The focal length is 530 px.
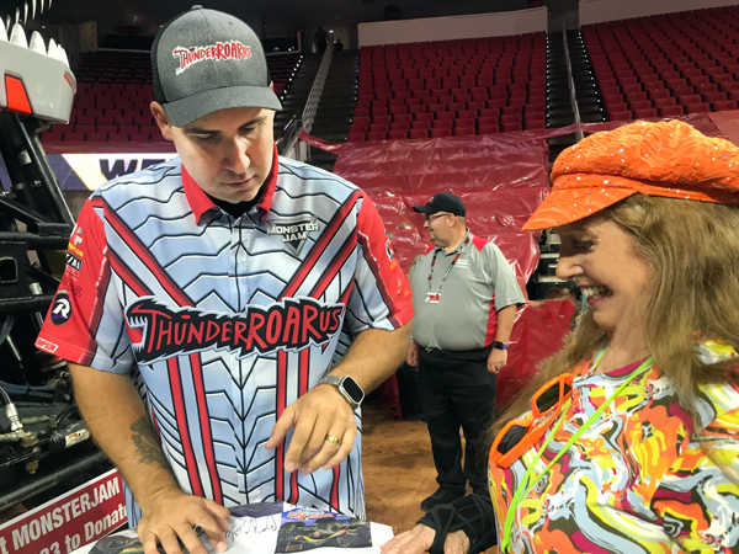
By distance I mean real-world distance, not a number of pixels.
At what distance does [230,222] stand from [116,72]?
53.8ft

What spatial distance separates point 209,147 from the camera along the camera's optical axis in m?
1.05

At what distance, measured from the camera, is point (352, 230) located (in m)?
1.24

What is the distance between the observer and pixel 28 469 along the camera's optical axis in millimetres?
1907

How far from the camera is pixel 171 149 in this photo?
28.9 ft

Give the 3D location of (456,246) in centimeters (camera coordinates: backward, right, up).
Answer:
(-356, 58, 20)

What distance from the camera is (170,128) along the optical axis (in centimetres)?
109

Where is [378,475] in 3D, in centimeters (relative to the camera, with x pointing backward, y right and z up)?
(-388, 7, -145)

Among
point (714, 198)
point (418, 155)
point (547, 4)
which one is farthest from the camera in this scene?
point (547, 4)

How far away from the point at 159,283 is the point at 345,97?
507 inches

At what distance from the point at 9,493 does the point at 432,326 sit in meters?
2.36

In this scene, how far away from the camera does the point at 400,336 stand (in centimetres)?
129

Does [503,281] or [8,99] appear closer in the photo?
[8,99]

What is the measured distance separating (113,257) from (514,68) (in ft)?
43.7

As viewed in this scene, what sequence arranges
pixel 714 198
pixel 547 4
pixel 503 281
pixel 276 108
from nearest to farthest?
pixel 714 198
pixel 276 108
pixel 503 281
pixel 547 4

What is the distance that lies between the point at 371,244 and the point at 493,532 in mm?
667

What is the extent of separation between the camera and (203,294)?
3.76 feet

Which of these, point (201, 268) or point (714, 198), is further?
point (201, 268)

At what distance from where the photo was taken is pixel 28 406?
2145 millimetres

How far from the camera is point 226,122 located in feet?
3.35

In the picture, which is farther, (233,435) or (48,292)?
(48,292)

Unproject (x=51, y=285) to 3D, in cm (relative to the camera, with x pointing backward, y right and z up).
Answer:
(-234, -140, -4)

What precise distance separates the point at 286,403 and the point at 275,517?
0.76 ft
